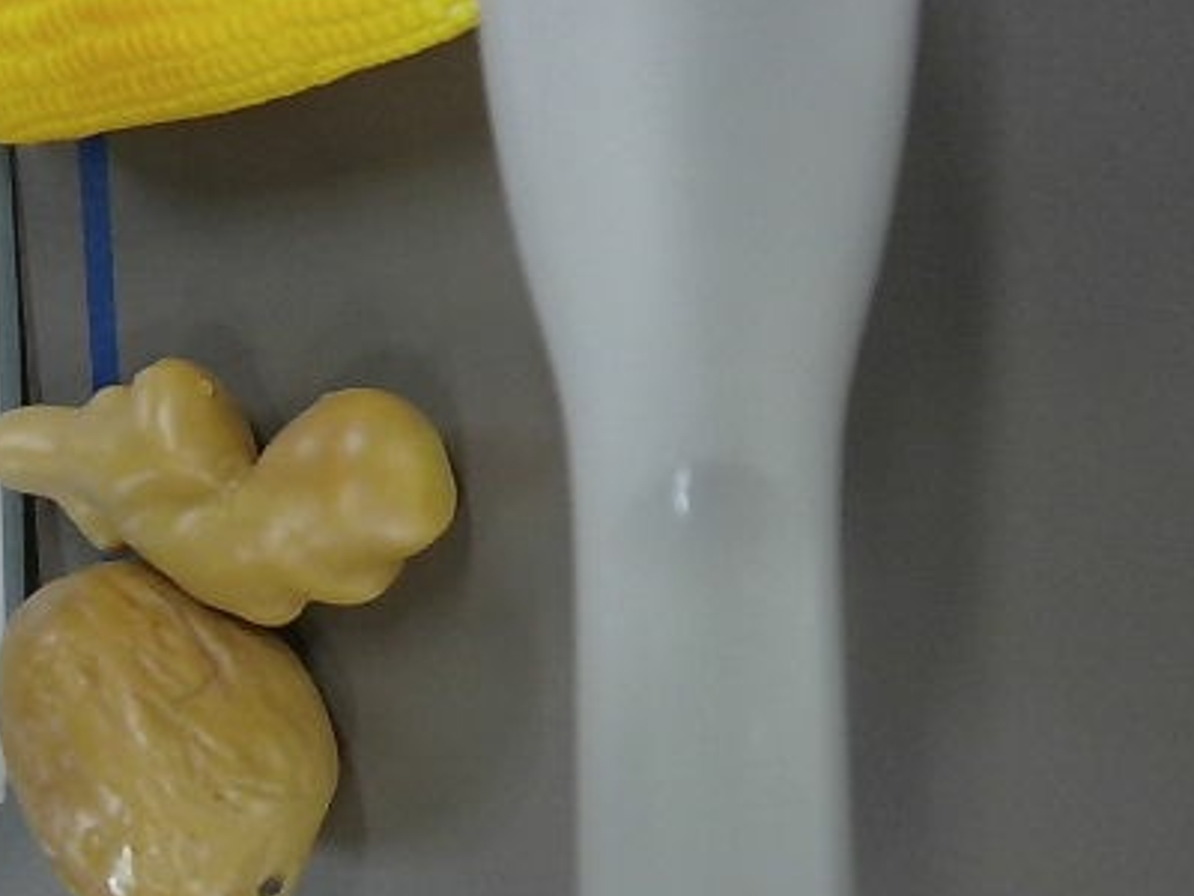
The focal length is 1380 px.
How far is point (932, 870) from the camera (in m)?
0.24
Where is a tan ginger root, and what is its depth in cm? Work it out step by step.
Pixel: (153, 467)
Edge pixels: (199, 599), (229, 401)
Apparent span = sqrt((229 - 199)**2 + (599 - 401)**2) = 200 px
Physical span ~ 4.4 cm
Distance from the camera = focal length * physical span / apparent span = 1380 * 4.4 / 200 = 30.4 cm
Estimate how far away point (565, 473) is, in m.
0.28
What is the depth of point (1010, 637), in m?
0.23
